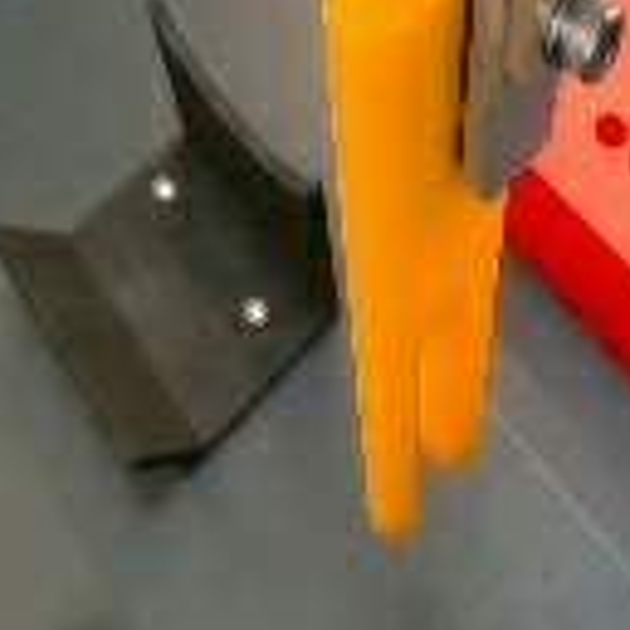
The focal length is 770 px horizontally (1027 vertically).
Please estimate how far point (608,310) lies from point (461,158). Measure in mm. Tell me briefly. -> Looks like 211 millimetres.
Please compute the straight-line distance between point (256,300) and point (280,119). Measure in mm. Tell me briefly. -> 92 millimetres
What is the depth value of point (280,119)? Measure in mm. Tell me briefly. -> Roughly 419 millimetres from the viewpoint.
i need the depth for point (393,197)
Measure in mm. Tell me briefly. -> It's 137 millimetres away.
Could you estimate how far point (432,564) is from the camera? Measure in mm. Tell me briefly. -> The camera is 313 millimetres from point (432,564).
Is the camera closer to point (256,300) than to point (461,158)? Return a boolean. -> False
